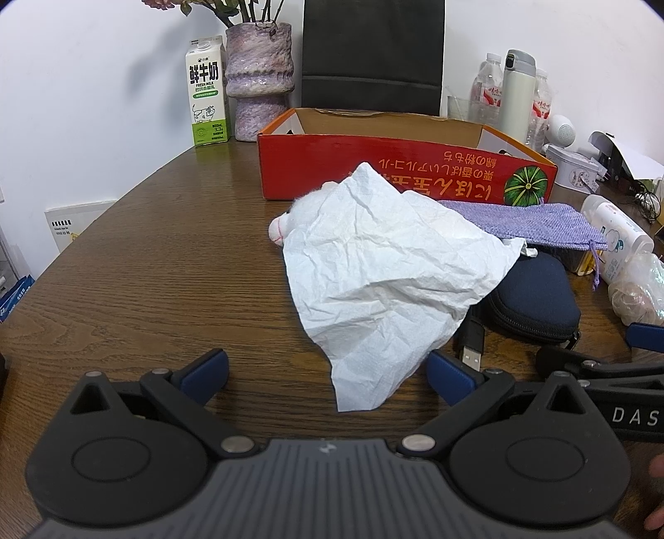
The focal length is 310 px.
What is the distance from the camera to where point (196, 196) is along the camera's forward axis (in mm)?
332

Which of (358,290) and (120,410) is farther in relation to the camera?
(358,290)

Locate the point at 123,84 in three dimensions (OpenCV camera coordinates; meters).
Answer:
(-0.518, -0.483, 0.531)

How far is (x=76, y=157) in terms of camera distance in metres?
0.638

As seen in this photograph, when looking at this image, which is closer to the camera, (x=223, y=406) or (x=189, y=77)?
(x=223, y=406)

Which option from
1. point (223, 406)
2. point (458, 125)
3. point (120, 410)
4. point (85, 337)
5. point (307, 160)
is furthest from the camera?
point (458, 125)

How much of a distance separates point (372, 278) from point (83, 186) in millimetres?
1003

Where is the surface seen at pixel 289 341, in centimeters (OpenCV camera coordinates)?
(-2.3, 3.5, 16.9)

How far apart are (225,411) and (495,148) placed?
0.485m

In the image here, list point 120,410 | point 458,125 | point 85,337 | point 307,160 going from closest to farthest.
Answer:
point 120,410
point 85,337
point 307,160
point 458,125

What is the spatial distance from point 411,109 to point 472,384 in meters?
0.525

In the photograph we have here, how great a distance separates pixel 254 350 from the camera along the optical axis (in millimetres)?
163

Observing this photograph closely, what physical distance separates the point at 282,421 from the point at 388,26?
578 millimetres

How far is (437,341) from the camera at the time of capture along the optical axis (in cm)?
14.1

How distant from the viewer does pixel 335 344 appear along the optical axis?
141 millimetres

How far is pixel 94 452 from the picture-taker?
4.3cm

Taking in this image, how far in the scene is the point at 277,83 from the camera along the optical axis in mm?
466

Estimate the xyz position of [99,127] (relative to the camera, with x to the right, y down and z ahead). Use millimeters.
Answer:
(-628, -409, 594)

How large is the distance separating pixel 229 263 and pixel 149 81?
0.660m

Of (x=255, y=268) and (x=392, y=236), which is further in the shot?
(x=255, y=268)

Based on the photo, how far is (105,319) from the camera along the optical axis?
0.176 meters

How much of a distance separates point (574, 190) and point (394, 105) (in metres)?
0.373

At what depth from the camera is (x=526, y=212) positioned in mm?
226
